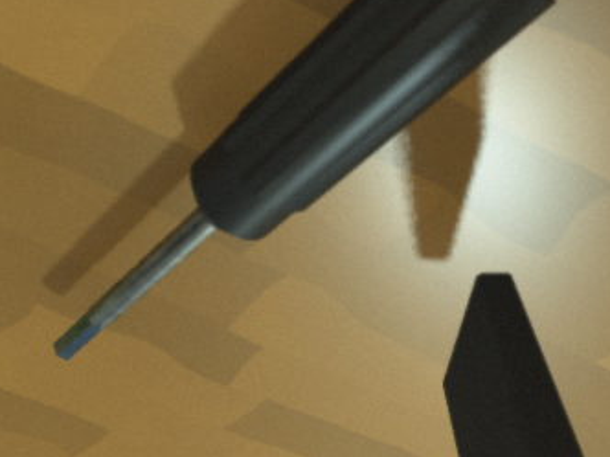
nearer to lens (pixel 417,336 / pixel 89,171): pixel 89,171
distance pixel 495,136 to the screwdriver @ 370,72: 1 inch
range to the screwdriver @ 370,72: 3 inches
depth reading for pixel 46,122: 4 inches
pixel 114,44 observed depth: 4 inches
